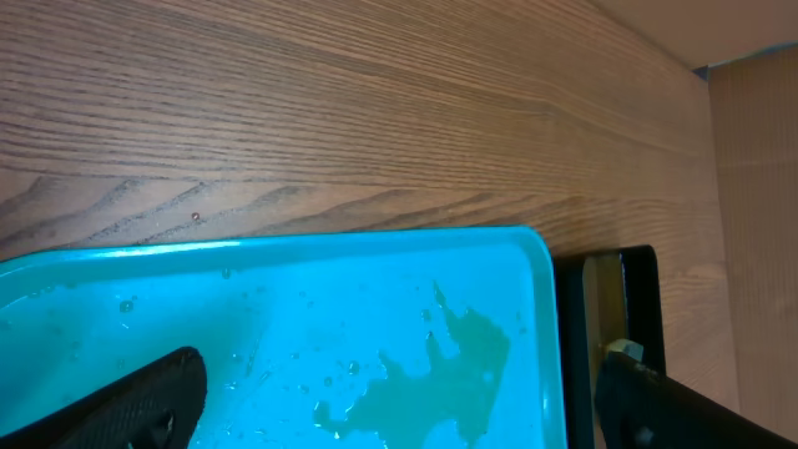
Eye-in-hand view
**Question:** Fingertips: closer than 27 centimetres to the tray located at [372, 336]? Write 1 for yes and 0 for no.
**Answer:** 1

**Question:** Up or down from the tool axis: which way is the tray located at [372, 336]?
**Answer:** down

